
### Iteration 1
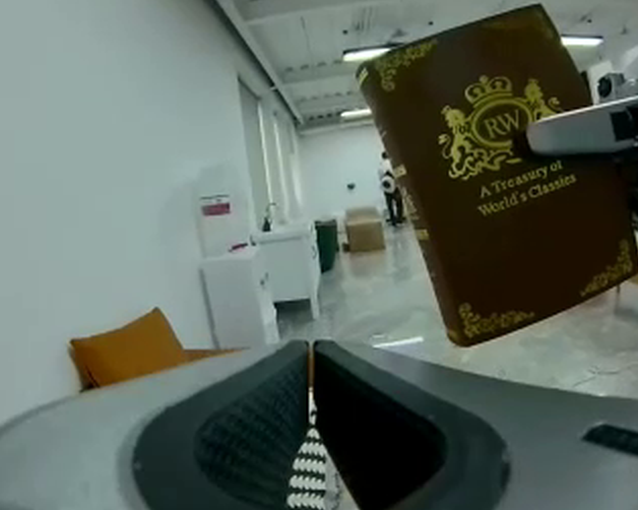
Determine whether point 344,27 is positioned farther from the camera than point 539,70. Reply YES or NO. YES
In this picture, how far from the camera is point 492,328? Depth: 204 millimetres.
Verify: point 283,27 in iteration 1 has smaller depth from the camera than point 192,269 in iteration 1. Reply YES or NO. NO
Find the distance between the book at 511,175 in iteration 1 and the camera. Depth: 184 millimetres.

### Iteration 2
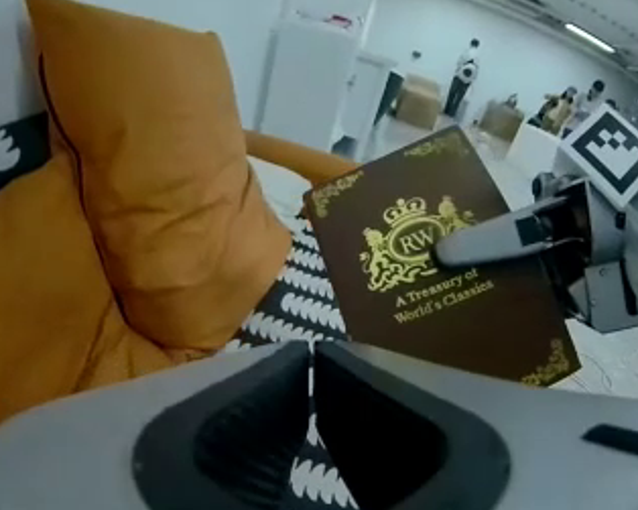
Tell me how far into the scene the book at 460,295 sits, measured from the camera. 223 millimetres from the camera.
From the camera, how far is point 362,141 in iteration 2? It's 2112 millimetres away.
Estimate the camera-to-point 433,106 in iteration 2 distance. Somewhere near 3741 millimetres.
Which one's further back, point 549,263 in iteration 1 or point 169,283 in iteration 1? Point 169,283 in iteration 1, it's more distant.
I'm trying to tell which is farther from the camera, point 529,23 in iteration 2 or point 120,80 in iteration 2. Point 529,23 in iteration 2.
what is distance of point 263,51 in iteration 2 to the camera Somewhere near 885 millimetres.
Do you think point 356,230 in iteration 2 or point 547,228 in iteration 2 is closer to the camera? Point 547,228 in iteration 2 is closer.
